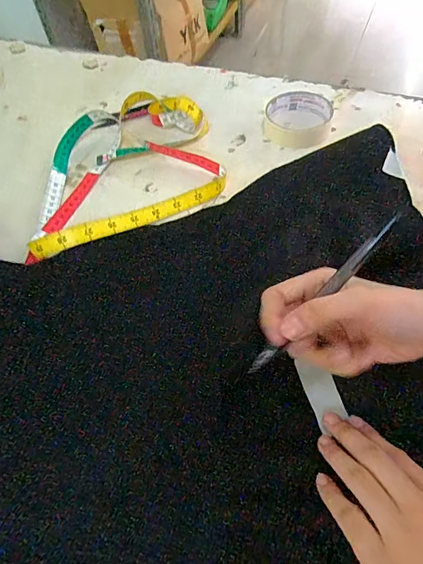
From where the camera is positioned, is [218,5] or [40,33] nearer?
[40,33]

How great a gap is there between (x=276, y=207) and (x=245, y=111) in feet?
0.576

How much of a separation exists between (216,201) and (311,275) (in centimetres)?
17.8

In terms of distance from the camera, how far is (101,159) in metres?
0.478

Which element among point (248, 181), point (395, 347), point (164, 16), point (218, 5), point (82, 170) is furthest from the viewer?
point (218, 5)

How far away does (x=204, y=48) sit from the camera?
1.740 m

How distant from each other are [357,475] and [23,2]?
1.874 metres

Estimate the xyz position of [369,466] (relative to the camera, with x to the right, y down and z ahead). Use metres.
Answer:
(0.097, 0.113, 0.237)

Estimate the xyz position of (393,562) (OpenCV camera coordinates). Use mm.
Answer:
(90, 139, 191)

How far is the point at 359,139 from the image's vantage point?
40.8 centimetres

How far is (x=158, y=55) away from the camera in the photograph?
4.857 feet

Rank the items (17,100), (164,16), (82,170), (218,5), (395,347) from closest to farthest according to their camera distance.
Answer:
(395,347) → (82,170) → (17,100) → (164,16) → (218,5)

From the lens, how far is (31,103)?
0.573 meters

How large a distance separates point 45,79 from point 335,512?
0.680m

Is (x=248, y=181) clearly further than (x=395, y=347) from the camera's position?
Yes

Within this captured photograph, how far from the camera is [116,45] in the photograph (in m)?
1.494

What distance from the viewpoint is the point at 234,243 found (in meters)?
0.433

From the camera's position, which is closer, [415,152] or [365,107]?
[415,152]

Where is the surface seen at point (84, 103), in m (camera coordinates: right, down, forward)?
(-0.185, -0.260, 0.561)

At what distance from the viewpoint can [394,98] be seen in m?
0.497

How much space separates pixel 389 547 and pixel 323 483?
5.3cm

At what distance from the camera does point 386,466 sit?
23.3 centimetres

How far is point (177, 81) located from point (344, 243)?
360mm
